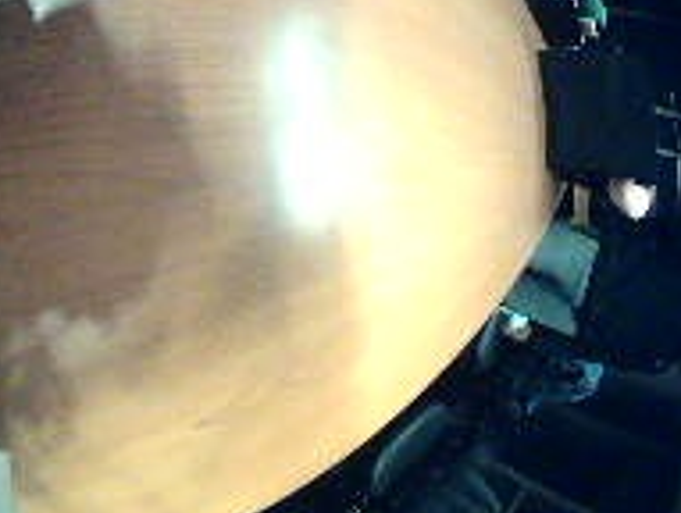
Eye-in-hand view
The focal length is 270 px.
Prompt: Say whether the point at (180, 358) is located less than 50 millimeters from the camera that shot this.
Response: no

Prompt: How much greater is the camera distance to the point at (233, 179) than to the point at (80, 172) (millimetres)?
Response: 38

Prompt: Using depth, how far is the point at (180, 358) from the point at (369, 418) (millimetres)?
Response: 181

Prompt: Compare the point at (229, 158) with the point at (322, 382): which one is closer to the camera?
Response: point at (229, 158)

